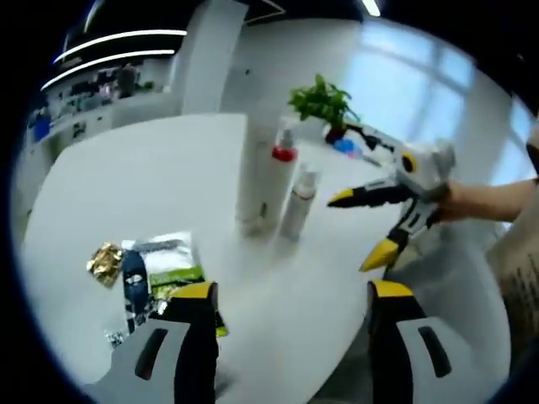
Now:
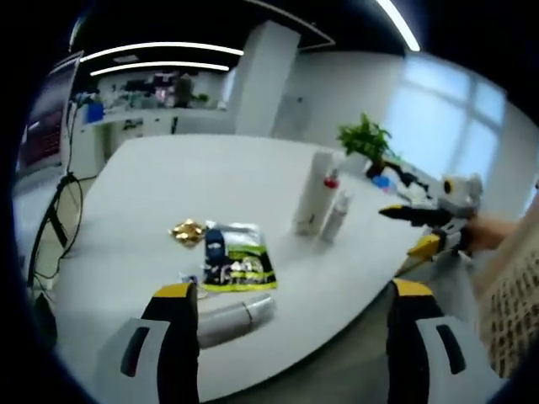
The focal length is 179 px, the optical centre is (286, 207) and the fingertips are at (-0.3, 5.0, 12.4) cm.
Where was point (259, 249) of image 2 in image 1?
[193, 273]
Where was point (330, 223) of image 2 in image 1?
[292, 211]
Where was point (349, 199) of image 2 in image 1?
[316, 175]
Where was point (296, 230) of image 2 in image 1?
[243, 230]
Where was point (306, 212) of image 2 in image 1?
[251, 203]
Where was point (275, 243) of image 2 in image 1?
[217, 256]
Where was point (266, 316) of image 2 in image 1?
[223, 379]
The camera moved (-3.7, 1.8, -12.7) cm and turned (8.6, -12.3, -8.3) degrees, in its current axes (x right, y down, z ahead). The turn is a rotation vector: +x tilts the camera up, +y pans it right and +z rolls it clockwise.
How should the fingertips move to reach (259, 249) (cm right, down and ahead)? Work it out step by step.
Same point in image 1: (193, 273)
Lens distortion: too large to triangulate
Depth ≈ 32.3 cm
Right of the camera ≈ -4.9 cm
Down from the camera ≈ 7.8 cm
Offset = (right, down, depth) − fingertips = (-4.9, 7.8, 32.3) − (-0.3, 5.0, 12.4) = (-4.6, 2.8, 19.9) cm
Between the fingers? no
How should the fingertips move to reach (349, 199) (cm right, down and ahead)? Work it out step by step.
Same point in image 1: (316, 175)
Lens distortion: too large to triangulate
Depth ≈ 34.7 cm
Right of the camera ≈ 12.8 cm
Down from the camera ≈ -1.6 cm
Offset = (right, down, depth) − fingertips = (12.8, -1.6, 34.7) − (-0.3, 5.0, 12.4) = (13.1, -6.6, 22.3) cm
Between the fingers? no
